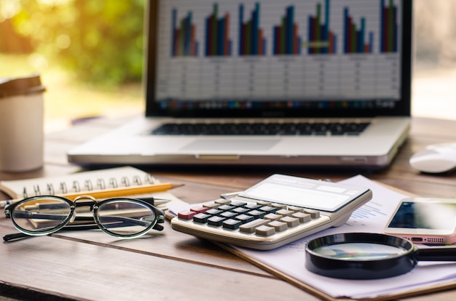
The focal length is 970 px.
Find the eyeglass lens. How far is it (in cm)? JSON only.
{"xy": [124, 217], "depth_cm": 84.6}
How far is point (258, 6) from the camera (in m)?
1.29
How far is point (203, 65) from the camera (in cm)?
129.9
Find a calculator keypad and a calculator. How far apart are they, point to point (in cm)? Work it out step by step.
Calculator keypad: at (252, 217), depth ≈ 79.6 cm
Calculator: at (272, 211), depth ≈ 80.8 cm
Offset in the image plane ≈ 1.7 cm
Depth offset = 80.8 - 79.6 = 1.2 cm
Straight-line distance = √(offset in the image plane² + depth offset²) = √(1.7² + 1.2²) = 2.1 cm
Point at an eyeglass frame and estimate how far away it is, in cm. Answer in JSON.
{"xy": [73, 217], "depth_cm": 86.5}
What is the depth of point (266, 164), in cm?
106.5
